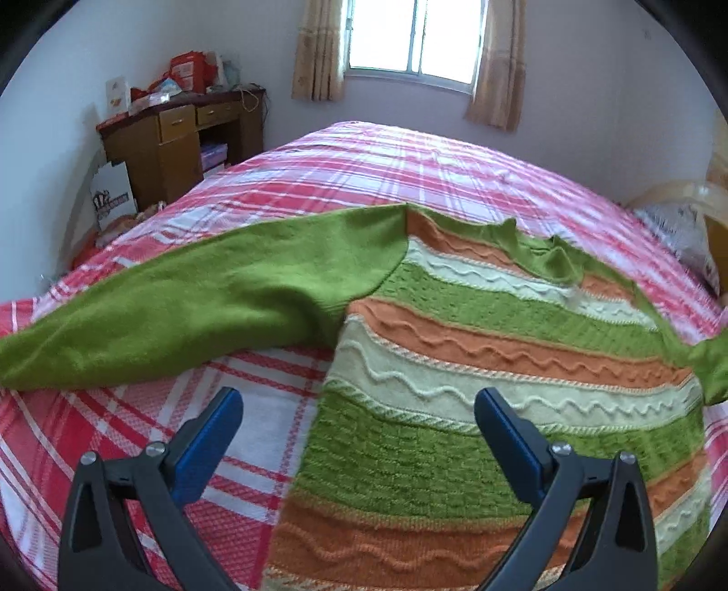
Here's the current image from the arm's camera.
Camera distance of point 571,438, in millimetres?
about 116 mm
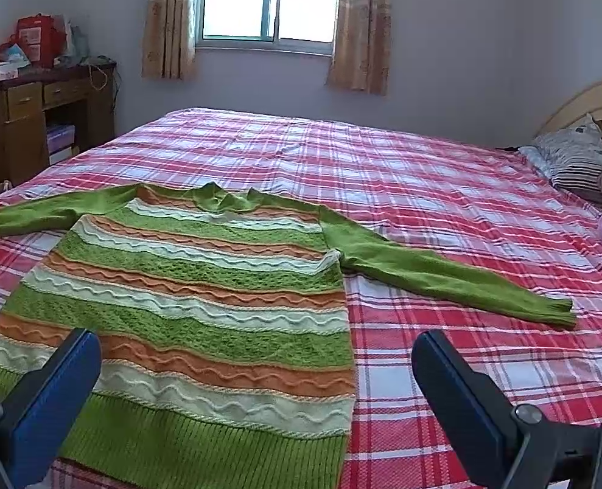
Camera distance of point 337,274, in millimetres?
about 474 mm
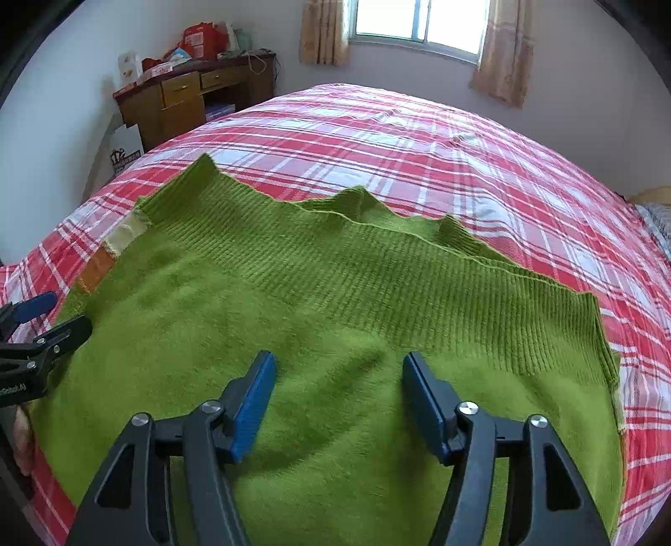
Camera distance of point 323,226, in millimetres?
about 179 mm
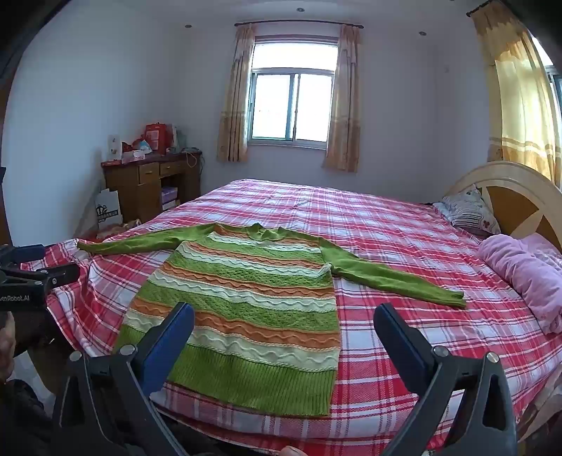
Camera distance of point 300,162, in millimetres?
about 2265 mm
